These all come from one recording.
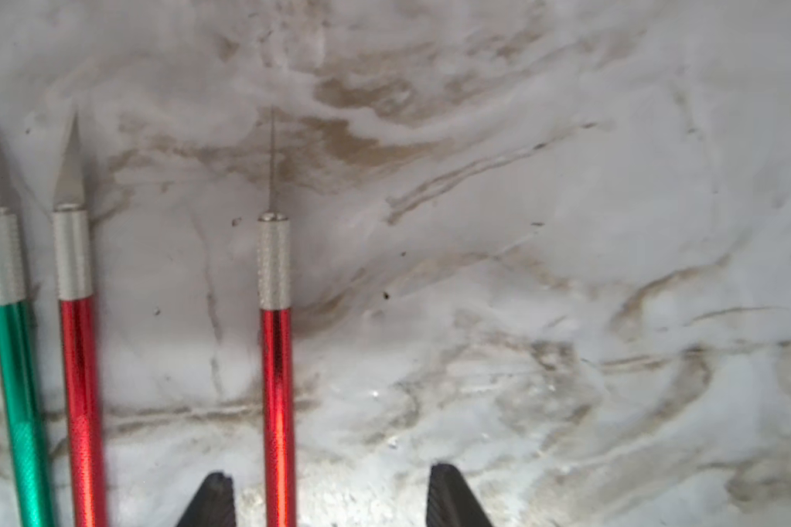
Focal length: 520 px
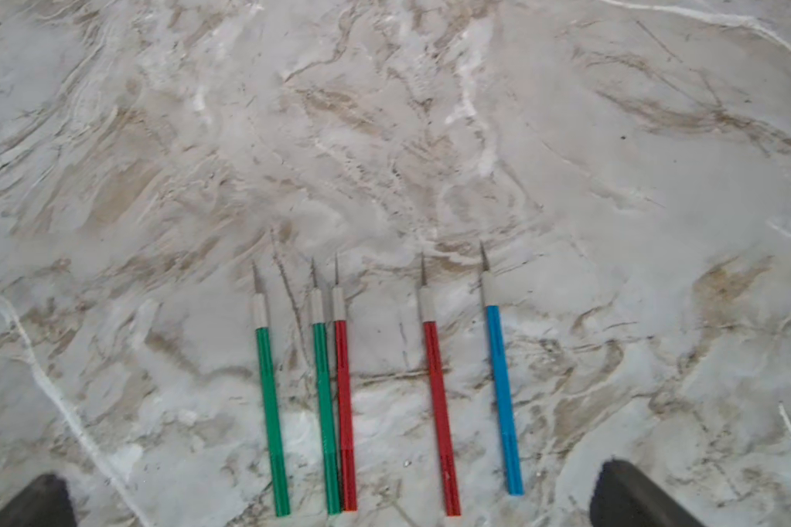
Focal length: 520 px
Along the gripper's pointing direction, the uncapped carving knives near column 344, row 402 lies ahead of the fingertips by 150 mm.
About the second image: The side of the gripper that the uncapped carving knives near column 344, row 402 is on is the right.
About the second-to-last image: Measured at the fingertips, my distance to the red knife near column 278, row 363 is 37 mm.
